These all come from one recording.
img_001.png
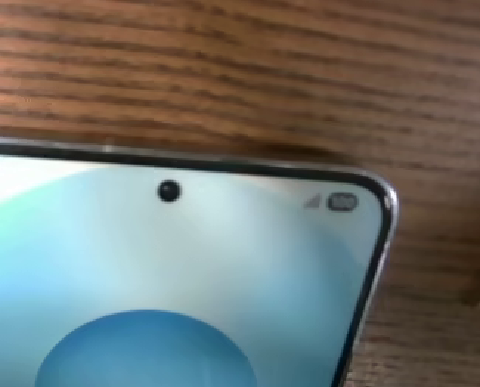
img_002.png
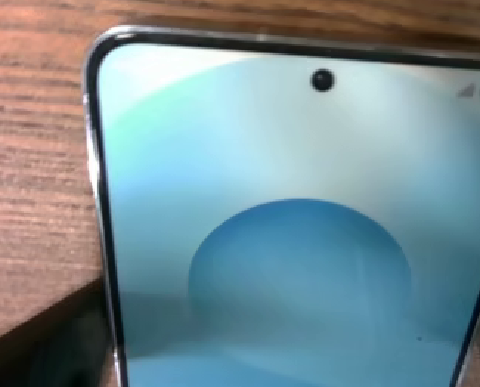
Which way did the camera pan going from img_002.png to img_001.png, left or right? right
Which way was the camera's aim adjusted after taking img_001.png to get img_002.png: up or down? down
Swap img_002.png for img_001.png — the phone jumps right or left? left
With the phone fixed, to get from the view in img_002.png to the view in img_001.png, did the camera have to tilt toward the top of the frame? yes
